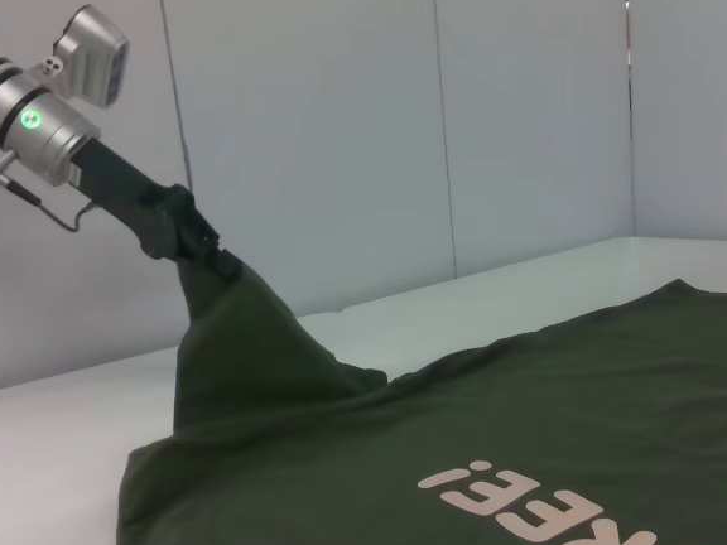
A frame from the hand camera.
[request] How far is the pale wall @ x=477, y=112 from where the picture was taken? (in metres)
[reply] About 1.123 m.
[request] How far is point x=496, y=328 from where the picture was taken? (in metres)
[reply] About 0.805 m.
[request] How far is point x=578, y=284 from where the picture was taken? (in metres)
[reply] About 0.979 m.
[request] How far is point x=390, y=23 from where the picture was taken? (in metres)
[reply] About 1.029 m.
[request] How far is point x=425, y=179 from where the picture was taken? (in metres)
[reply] About 1.085 m.
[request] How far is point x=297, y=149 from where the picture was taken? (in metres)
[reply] About 0.973 m.
